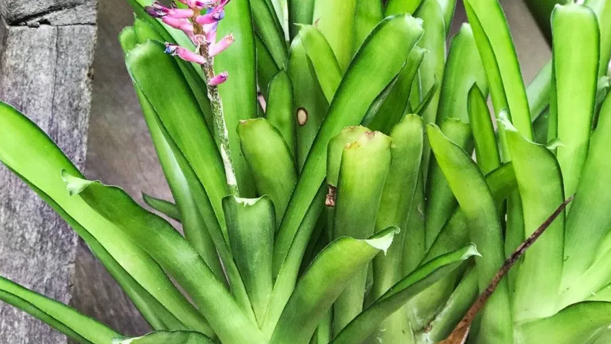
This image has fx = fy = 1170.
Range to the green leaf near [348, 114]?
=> 934 millimetres
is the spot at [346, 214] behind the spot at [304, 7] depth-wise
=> No
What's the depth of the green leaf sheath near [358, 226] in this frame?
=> 905 millimetres
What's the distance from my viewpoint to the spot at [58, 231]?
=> 1107 millimetres
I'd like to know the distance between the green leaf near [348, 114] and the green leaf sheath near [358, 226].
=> 92 millimetres
